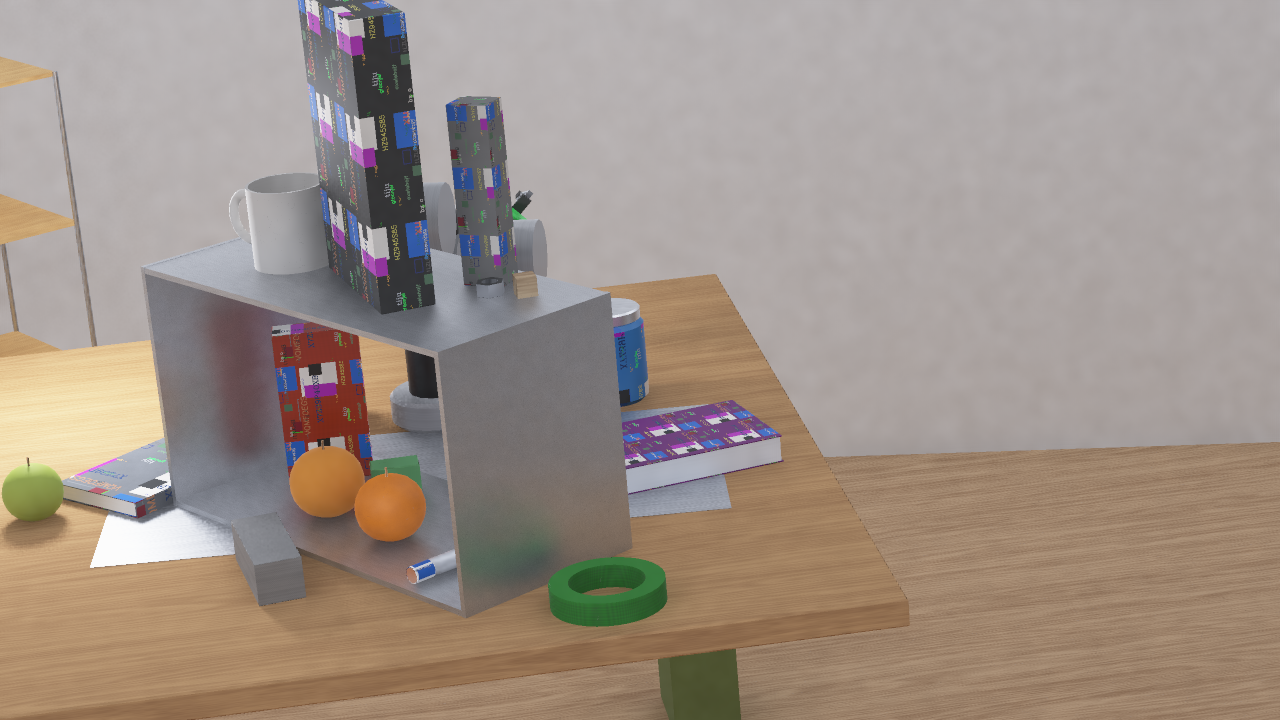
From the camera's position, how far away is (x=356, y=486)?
3.10 meters

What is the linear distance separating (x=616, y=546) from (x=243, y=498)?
1.533ft

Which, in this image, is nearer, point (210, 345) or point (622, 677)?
point (210, 345)

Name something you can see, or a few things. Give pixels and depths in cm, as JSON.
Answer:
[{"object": "book", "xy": [696, 445], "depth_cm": 317.5}, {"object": "nut", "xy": [490, 287], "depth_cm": 291.5}]

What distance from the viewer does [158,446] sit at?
334.7cm

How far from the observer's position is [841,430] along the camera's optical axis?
5.86 m

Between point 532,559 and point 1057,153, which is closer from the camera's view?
point 532,559

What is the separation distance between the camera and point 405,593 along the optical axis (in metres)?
2.92

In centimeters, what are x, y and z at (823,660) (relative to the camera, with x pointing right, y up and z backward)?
(31.0, -50.7, -496.0)

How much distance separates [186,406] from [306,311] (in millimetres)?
328

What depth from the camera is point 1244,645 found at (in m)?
4.88

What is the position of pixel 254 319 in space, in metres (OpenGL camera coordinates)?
(-0.425, 0.045, -3.235)

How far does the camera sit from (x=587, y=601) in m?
2.81

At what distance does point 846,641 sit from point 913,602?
19.3 centimetres

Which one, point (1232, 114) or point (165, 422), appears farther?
point (1232, 114)

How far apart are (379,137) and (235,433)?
535 mm

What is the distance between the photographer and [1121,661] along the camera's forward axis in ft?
15.95

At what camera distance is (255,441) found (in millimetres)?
3266
